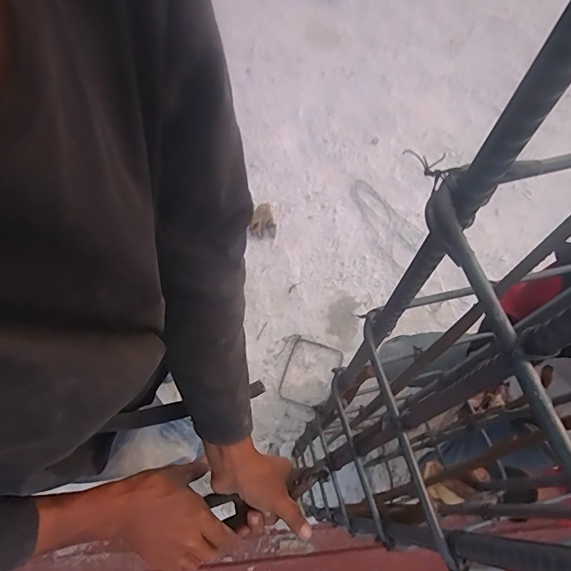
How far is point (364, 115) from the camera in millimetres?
1828

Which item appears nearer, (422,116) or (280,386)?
(280,386)

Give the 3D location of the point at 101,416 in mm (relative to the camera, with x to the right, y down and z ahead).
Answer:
(-132, 94, 298)

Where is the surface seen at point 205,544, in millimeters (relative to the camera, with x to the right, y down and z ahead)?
(-94, 303, 487)

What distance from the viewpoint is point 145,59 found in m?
0.24

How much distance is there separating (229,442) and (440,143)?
176.8cm

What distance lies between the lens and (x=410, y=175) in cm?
179.3

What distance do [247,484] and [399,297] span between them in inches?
12.98

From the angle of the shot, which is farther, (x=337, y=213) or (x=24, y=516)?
(x=337, y=213)

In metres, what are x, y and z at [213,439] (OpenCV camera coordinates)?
(-0.083, 0.176, 0.476)

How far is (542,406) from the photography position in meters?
0.14

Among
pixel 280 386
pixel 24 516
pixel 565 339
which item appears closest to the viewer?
pixel 565 339

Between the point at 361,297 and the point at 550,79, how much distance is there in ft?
4.51

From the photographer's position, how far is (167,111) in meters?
0.27

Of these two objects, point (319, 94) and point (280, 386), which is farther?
point (319, 94)

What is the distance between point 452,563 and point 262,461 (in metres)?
0.29

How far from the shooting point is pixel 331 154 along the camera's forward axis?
1.76m

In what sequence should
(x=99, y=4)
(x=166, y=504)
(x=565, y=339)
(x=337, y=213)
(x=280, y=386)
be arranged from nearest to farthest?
(x=565, y=339)
(x=99, y=4)
(x=166, y=504)
(x=280, y=386)
(x=337, y=213)

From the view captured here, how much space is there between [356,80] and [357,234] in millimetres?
815

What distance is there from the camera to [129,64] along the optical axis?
23.9cm

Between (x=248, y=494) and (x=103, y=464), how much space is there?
0.537 ft

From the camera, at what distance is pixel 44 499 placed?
40.9cm

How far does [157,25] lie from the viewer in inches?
9.21
